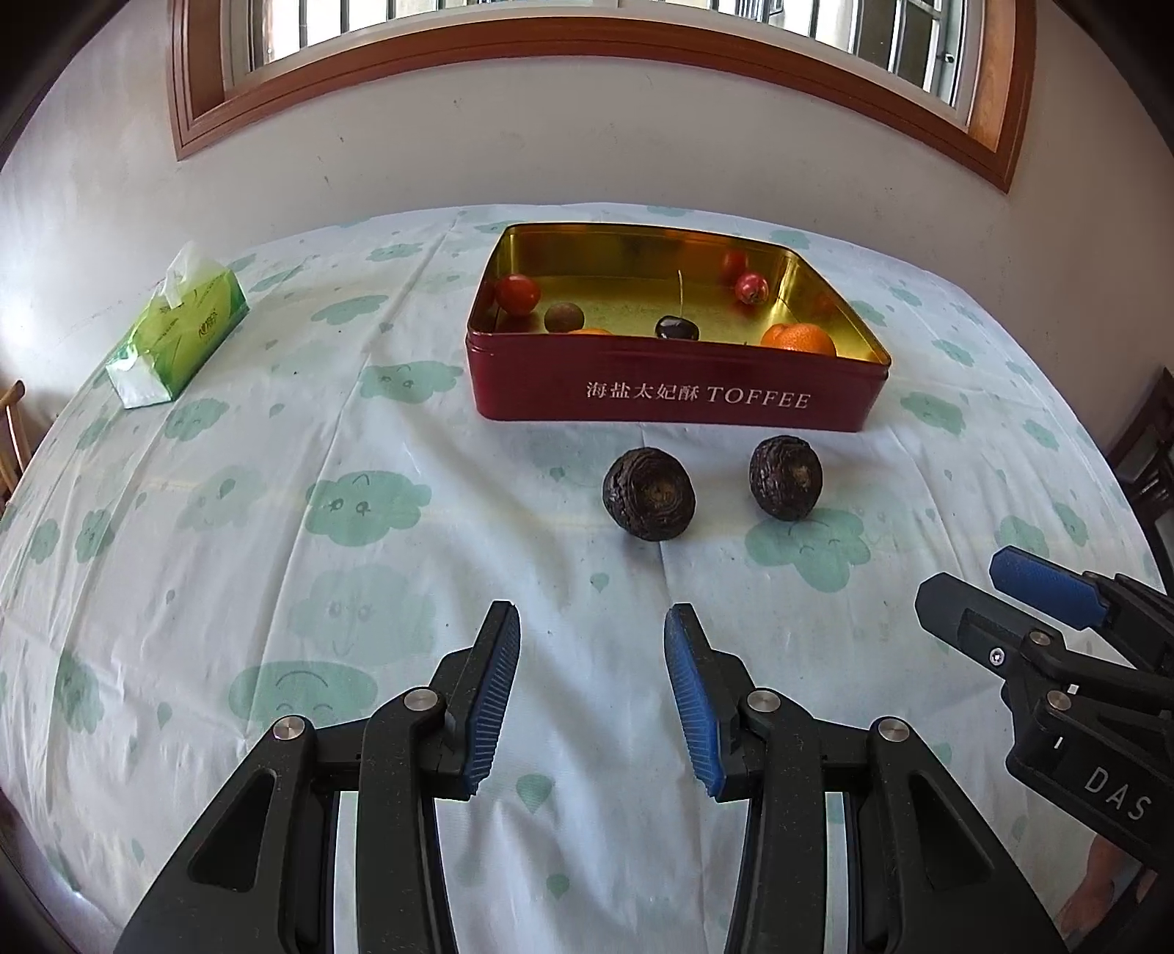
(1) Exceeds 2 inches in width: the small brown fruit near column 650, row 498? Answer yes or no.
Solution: no
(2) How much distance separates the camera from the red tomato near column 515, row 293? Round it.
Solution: roughly 11 inches
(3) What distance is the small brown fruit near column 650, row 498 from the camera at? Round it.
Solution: roughly 7 inches
